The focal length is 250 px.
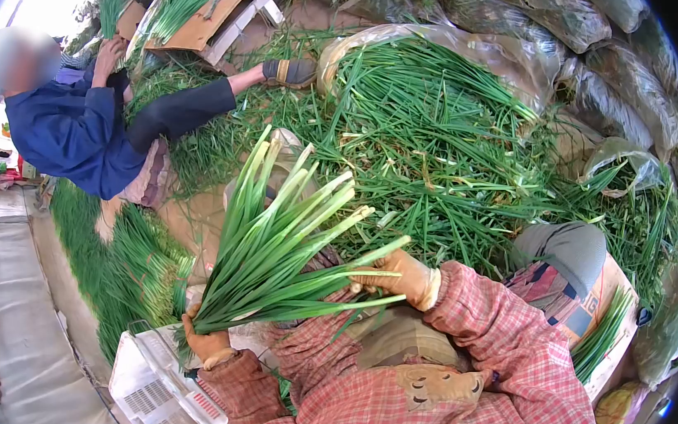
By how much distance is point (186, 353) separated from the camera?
14.70 inches

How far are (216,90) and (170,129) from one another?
0.179 metres

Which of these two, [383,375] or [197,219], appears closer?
[383,375]

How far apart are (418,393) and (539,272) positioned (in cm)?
28.4

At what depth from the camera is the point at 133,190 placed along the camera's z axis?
0.694 metres

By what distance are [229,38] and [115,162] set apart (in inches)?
21.86

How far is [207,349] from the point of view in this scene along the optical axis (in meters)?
0.310

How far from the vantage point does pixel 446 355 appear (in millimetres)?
272

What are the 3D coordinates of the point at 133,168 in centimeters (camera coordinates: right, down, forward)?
(-68.8, -15.5, 63.8)

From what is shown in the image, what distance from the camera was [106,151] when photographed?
0.533 m

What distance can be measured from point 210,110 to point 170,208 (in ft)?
1.574

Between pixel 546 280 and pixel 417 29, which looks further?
pixel 417 29

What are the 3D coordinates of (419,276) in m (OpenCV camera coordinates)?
(0.094, 0.075, 0.278)

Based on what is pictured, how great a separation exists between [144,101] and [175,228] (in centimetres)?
53.2

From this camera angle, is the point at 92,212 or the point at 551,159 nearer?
the point at 551,159

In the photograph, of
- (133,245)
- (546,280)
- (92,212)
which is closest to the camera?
(546,280)

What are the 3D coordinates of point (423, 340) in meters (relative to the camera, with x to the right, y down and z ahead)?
(0.109, 0.162, 0.283)

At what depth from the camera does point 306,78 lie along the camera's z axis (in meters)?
0.749

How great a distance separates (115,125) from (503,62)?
1362mm

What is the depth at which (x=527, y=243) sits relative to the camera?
1.284 ft

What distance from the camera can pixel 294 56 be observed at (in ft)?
2.649

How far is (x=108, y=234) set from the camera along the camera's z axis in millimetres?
952

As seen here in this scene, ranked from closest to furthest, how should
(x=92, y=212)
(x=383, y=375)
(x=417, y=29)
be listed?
(x=383, y=375) → (x=417, y=29) → (x=92, y=212)
